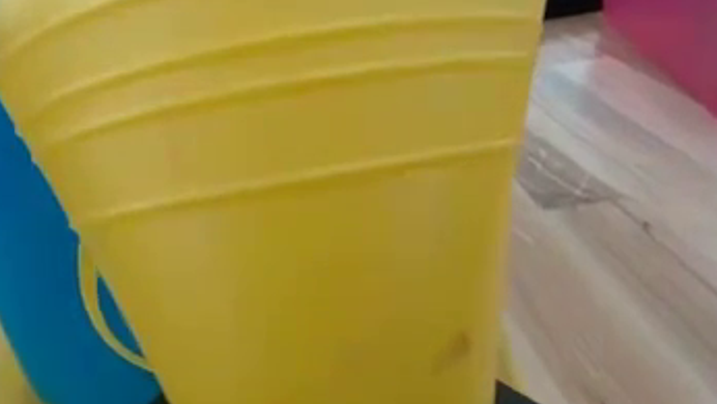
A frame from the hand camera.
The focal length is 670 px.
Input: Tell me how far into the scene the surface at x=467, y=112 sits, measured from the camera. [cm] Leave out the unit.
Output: 7
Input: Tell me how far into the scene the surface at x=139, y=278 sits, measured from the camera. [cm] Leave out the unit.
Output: 7
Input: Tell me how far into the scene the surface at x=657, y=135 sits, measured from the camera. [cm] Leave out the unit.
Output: 39
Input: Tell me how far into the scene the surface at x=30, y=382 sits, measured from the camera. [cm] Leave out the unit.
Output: 22
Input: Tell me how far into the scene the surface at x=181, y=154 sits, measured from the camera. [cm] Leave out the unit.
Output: 6
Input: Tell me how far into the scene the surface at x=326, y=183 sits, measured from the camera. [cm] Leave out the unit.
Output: 6
